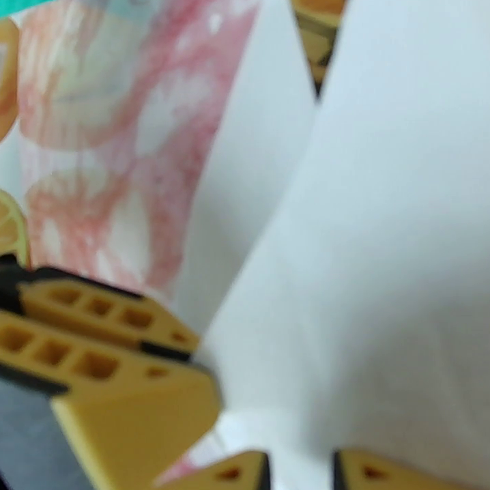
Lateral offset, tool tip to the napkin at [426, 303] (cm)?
2.0 to the right
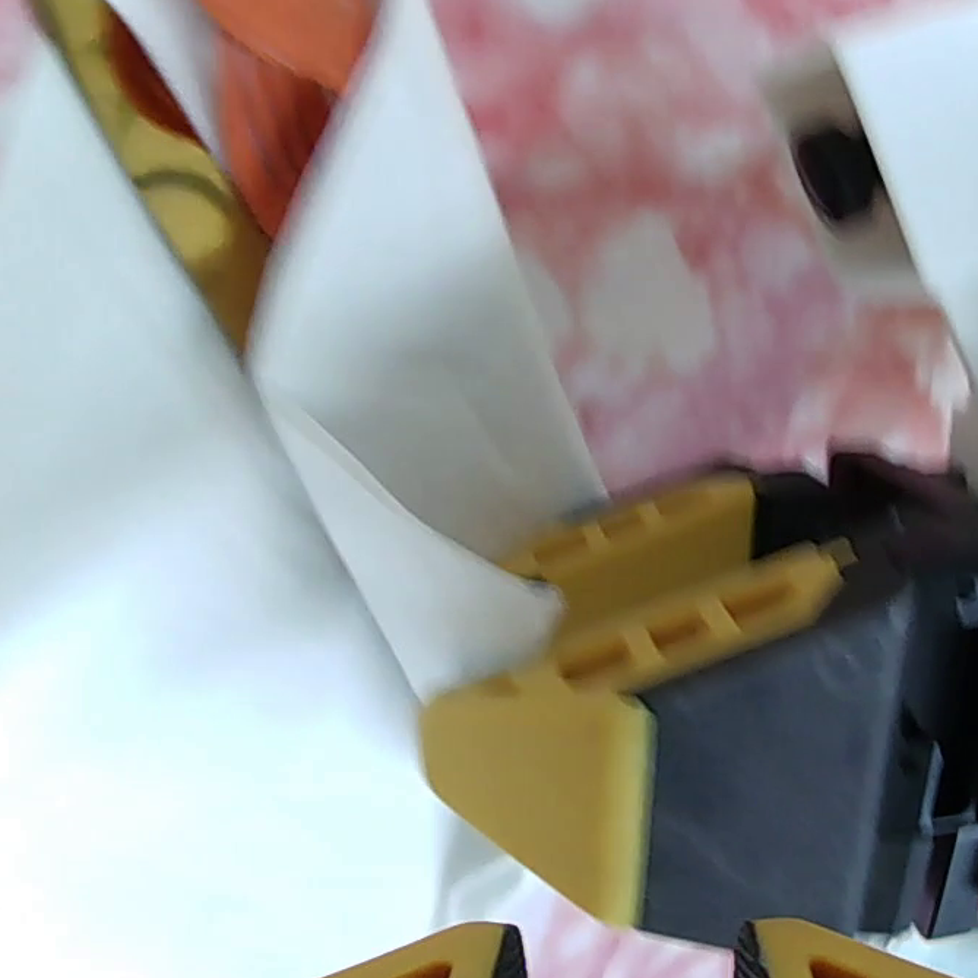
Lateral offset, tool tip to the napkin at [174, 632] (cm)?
6.4 to the left
